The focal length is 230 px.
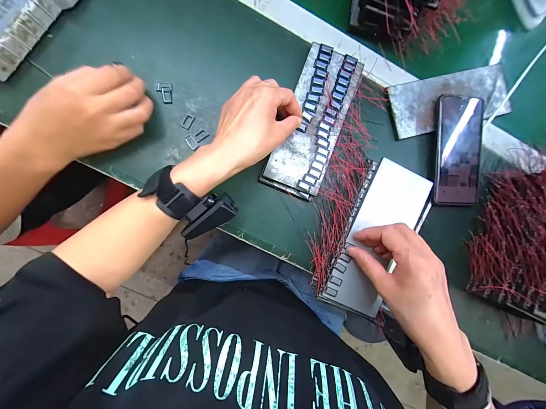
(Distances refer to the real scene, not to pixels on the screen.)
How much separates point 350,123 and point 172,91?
25.7cm

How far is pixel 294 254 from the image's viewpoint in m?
0.344

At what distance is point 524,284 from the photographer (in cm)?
29.8

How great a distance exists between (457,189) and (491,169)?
84 mm

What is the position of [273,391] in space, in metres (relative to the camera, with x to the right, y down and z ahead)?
(0.000, 0.168, 0.211)

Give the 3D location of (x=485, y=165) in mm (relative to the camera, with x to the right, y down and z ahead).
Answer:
(337, -61, 373)

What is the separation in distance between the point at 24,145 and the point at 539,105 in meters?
0.839

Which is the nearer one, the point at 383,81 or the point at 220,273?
the point at 383,81

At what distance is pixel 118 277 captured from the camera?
0.832ft

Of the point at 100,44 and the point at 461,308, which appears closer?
the point at 100,44

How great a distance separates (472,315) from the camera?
375 mm

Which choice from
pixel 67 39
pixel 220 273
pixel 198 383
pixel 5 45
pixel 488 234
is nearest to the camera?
pixel 198 383

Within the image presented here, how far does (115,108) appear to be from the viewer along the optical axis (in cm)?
26.2

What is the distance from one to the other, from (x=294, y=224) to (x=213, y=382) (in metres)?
0.208

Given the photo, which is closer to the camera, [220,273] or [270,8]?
[270,8]

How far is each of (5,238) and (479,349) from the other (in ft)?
3.087

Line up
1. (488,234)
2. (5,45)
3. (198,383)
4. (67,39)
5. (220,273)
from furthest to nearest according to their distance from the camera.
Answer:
(220,273) → (488,234) → (67,39) → (5,45) → (198,383)

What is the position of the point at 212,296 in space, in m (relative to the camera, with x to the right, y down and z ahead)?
(-0.094, 0.144, 0.367)

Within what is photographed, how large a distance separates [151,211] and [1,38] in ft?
0.892

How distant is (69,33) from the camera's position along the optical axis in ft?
1.016

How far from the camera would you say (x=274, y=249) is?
33.8 cm

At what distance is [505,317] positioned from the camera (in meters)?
0.377

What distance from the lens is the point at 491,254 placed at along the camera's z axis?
1.108ft
